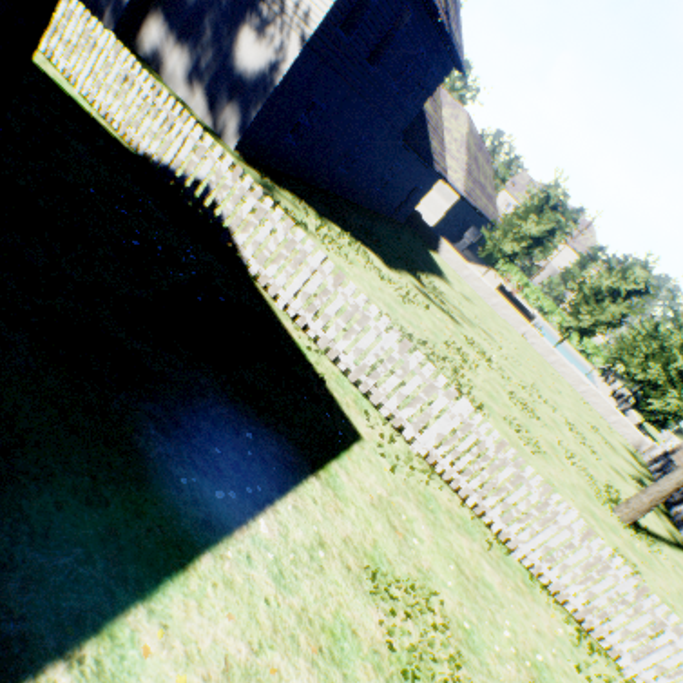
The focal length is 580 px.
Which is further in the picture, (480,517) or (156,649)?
(480,517)

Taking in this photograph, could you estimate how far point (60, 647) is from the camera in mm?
3409

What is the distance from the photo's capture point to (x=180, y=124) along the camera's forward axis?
11.1m

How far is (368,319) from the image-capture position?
10.1 m

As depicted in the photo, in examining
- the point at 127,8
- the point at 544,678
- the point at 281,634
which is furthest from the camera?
the point at 127,8

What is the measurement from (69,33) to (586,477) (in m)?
18.1

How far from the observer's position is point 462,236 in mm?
54132

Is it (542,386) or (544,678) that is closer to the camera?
(544,678)

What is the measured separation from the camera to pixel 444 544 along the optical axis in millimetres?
8161

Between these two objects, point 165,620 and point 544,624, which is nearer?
point 165,620

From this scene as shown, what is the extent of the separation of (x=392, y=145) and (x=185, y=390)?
2242 cm

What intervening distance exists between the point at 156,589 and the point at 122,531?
55cm

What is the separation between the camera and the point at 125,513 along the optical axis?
4.60 meters

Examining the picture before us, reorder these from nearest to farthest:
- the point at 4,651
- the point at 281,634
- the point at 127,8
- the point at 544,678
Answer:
1. the point at 4,651
2. the point at 281,634
3. the point at 544,678
4. the point at 127,8

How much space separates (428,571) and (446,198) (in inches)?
1499

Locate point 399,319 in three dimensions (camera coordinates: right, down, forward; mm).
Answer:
(1641, -516, 16791)

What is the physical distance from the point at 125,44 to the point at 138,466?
17.6 metres

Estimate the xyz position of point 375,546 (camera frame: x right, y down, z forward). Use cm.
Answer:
(42, 253, 686)

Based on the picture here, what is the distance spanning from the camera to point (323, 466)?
293 inches

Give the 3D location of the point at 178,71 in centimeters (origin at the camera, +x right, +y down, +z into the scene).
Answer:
(-496, -802, 1842)

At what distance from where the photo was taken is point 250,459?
6434 mm

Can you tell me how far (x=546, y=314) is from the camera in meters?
66.6

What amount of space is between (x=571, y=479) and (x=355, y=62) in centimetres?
1454
